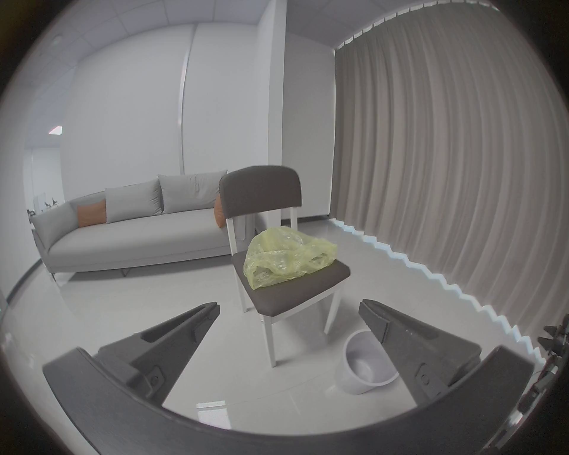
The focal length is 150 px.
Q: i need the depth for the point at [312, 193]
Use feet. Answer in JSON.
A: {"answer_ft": 7.3}
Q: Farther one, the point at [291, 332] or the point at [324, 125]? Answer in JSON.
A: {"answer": "point at [324, 125]"}
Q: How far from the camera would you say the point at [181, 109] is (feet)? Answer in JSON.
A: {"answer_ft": 4.0}
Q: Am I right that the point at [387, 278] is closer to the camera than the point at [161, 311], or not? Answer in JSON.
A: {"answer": false}
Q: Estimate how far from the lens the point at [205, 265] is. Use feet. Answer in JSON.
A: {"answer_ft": 4.1}
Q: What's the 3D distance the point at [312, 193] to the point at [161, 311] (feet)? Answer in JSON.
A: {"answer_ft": 7.1}
